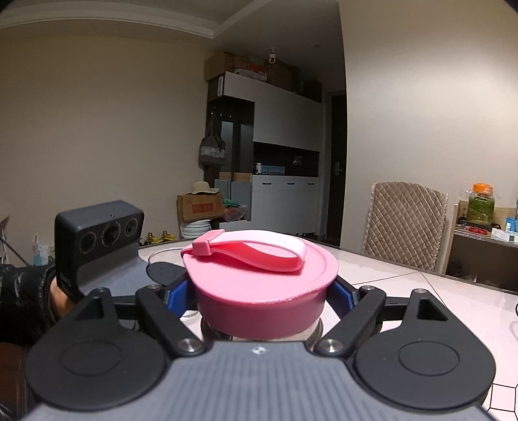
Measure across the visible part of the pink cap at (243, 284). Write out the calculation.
Actual size ≈ 6.3 cm
Edge pixels: (193, 283), (327, 287)
Size in pixels = sqrt((327 - 193)^2 + (287 - 283)^2) = 134 px
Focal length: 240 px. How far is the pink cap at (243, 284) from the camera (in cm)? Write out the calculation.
Distance = focal length * actual size / size in pixels = 240 * 6.3 / 134 = 11.3 cm
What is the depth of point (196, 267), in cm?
12.1
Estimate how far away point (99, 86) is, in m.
1.596
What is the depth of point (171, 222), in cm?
229.7
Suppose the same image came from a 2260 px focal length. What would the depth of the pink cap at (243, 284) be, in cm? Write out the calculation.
Distance = focal length * actual size / size in pixels = 2260 * 6.3 / 134 = 106.3 cm
